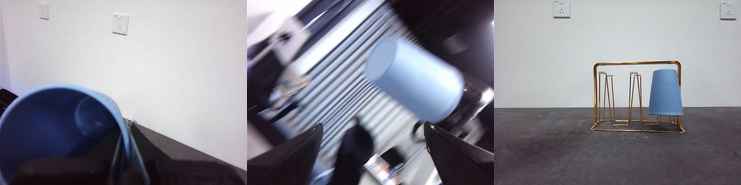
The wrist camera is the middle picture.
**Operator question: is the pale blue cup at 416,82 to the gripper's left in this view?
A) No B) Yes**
A

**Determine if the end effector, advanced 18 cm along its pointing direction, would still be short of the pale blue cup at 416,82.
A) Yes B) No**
B

